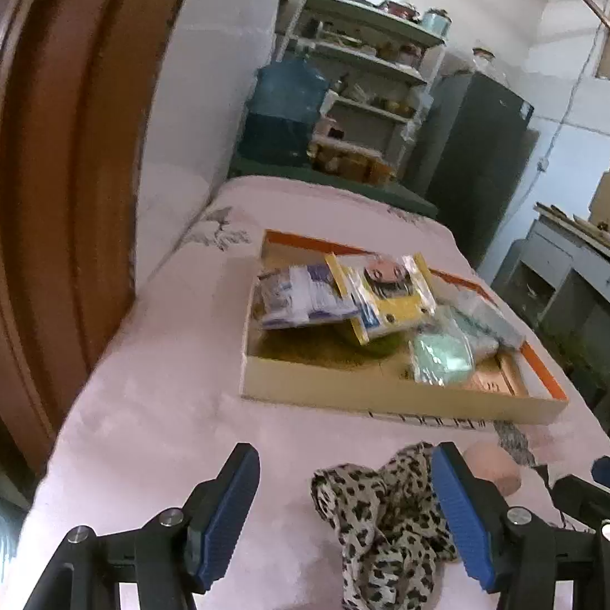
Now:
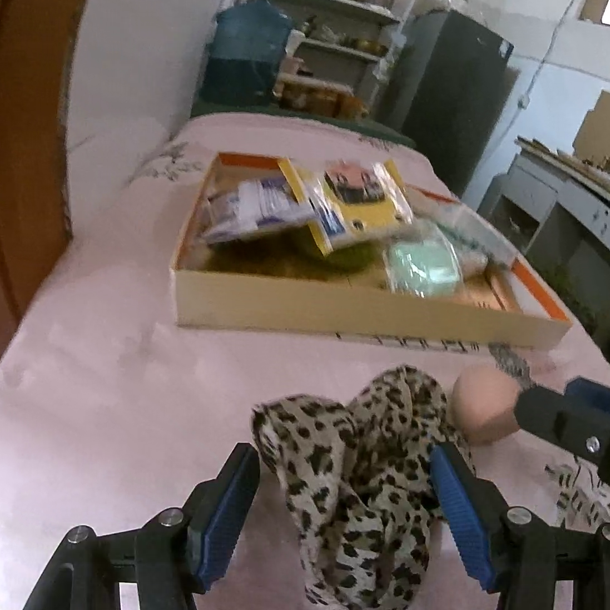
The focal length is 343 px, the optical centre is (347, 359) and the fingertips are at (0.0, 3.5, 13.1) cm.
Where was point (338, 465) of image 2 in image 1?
[374, 515]
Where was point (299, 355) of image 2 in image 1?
[340, 429]
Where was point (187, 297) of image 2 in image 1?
[253, 377]
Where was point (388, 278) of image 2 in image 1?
[412, 365]
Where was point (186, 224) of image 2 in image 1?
[249, 309]
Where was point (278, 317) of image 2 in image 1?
[325, 397]
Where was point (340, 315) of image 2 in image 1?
[373, 397]
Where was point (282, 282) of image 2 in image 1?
[330, 371]
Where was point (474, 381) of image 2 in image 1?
[478, 455]
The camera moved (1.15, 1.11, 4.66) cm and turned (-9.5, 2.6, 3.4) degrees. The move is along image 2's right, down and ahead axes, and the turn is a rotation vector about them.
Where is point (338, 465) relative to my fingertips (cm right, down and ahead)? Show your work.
In image 1: (374, 515)
Lens distortion: too large to triangulate
Depth ≈ 10.1 cm
Right of the camera = (x − centre x) × depth ÷ focal length = (338 − 347) × 10.1 ÷ 343 = -0.3 cm
Down from the camera = (y − centre y) × depth ÷ focal length = (465 − 359) × 10.1 ÷ 343 = 3.1 cm
From the fingertips = (right, down, depth) − fingertips = (-0.3, 3.1, 10.1) − (0.0, 3.5, 13.1) = (-0.3, -0.4, -3.0) cm
Is that point where the fingertips would close? maybe
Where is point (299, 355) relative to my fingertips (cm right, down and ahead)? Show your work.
In image 1: (340, 429)
Lens distortion: small
With the camera's turn undone = (340, 429) rotated by (9.5, -2.6, -3.4) degrees = (327, 372)
Disparity in x = 327 − 299 = 28 px
Pixels from centre = 327 − 347 = -20 px
Depth = (focal length × move right − pixels from centre × move ahead) ÷ disparity = (343 × 1.15 − (-20) × 4.66) ÷ 28 = (394.45 − (-93.2)) ÷ 28 = 487.65 ÷ 28 = 17.4 cm
Right of the camera = (x − centre x) × depth ÷ focal length = (299 − 347) × 17.4 ÷ 343 = -2.4 cm
Down from the camera = (y − centre y) × depth ÷ focal length = (355 − 359) × 17.4 ÷ 343 = -0.2 cm
From the fingertips = (right, down, depth) − fingertips = (-2.4, -0.2, 17.4) − (0.0, 3.5, 13.1) = (-2.4, -3.7, 4.3) cm
Is that point where the fingertips would close? no
